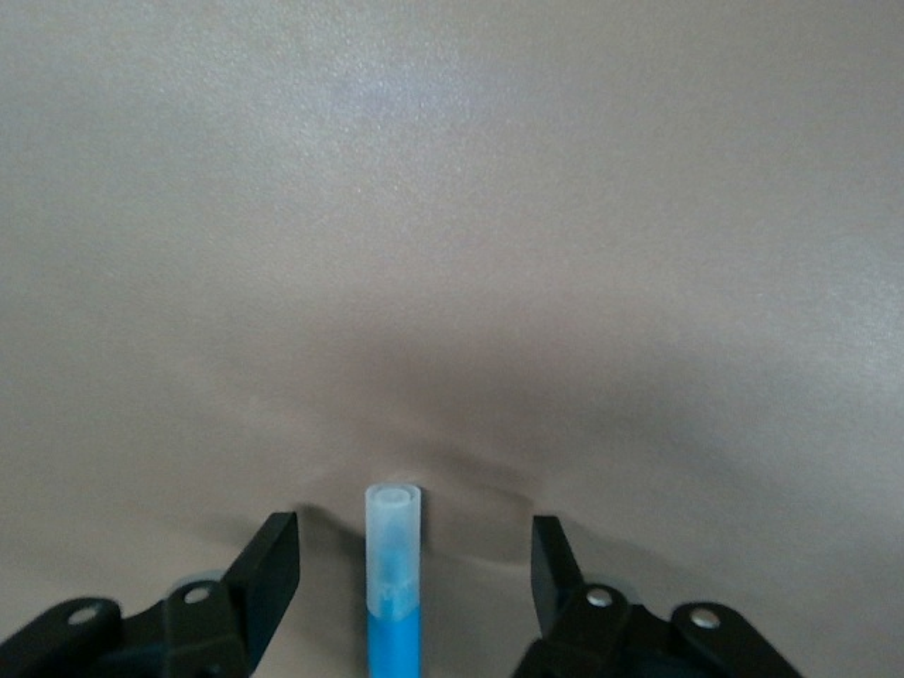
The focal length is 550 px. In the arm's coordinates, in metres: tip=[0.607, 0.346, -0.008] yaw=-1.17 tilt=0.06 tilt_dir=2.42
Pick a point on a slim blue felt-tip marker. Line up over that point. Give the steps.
Slim blue felt-tip marker: pixel (394, 636)
Spot straight below the gripper: (419, 540)
Offset right in the picture ≈ -0.005 m
Offset up in the picture ≈ -0.021 m
Picture right, in the arm's axes = (cos(yaw), sin(yaw)) = (cos(-1.17), sin(-1.17)) = (0.390, -0.921)
Picture up, in the arm's axes = (-sin(yaw), cos(yaw)) = (0.921, 0.390)
Move = offset right · picture right + offset up · picture up = -0.005 · (0.390, -0.921) + (-0.021) · (0.921, 0.390) = (-0.021, -0.004) m
Goal = tip + move = (0.607, 0.346) + (-0.021, -0.004) = (0.586, 0.342) m
Length of the move = √((-0.021)² + (-0.004)²) = 0.021 m
Lined up before the move (within 0.02 m)? 0.021 ≥ 0.02, so no
